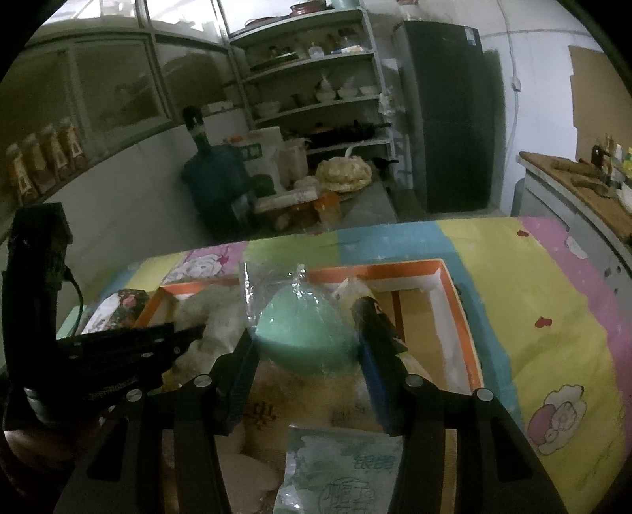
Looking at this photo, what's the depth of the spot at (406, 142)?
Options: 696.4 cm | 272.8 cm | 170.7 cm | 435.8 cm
170.7 cm
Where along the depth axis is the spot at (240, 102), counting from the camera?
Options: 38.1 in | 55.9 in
55.9 in
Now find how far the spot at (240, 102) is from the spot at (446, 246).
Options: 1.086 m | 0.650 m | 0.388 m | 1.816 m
1.816 m
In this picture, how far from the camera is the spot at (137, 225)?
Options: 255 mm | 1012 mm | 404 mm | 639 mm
639 mm
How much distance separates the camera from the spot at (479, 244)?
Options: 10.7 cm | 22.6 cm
22.6 cm
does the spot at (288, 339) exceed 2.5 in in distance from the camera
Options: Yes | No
Yes
